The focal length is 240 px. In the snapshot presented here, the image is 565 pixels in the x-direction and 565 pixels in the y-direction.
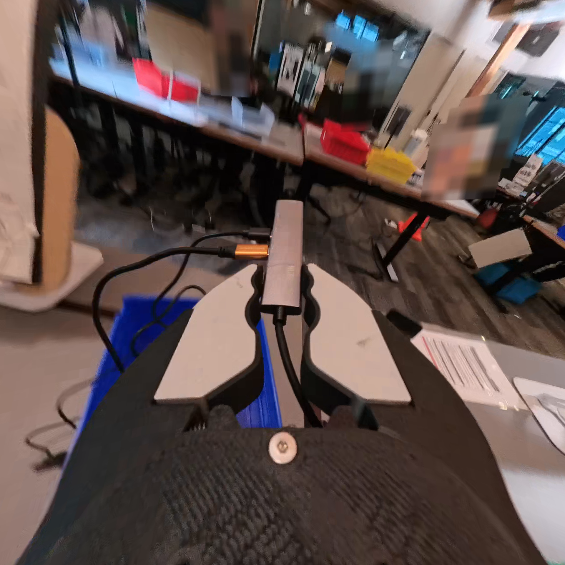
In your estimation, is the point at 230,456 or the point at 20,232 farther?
the point at 20,232

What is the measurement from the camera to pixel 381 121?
4762 millimetres

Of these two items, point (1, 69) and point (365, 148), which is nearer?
point (1, 69)

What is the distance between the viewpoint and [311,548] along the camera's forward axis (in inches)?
1.50

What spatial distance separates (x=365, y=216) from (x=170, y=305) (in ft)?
10.01

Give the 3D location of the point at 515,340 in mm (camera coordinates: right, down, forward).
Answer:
(2051, 510, 2090)

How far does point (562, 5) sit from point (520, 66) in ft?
7.66

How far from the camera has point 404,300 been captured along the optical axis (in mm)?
2014

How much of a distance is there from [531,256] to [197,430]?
340.5 centimetres

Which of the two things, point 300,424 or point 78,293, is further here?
point 78,293

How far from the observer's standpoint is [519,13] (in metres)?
3.67

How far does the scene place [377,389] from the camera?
0.07m

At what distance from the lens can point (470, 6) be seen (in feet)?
15.42

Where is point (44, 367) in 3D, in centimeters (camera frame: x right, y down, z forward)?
(-34.9, 12.5, 34.7)

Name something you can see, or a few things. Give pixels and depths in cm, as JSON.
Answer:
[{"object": "hub", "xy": [284, 259], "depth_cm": 13.8}]

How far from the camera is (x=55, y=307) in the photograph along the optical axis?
411mm

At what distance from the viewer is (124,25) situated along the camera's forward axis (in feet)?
4.96

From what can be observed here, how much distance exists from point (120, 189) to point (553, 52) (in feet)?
25.42
